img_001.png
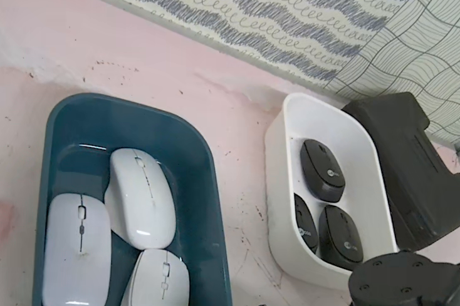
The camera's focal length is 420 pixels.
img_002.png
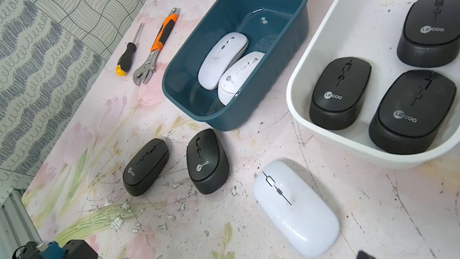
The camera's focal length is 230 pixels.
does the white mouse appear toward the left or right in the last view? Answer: right
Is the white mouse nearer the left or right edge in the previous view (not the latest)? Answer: left
